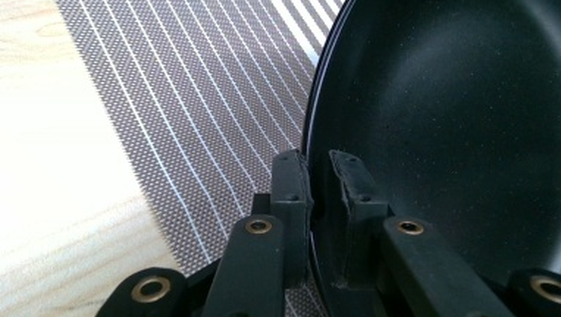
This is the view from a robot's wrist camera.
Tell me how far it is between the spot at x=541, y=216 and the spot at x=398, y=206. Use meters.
about 0.096 m
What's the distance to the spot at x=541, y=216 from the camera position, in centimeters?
about 17.8 cm
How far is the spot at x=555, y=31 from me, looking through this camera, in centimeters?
about 17.1 cm
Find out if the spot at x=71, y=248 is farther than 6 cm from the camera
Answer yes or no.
yes
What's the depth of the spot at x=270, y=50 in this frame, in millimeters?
about 235 mm
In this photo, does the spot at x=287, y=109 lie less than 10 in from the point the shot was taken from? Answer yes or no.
yes
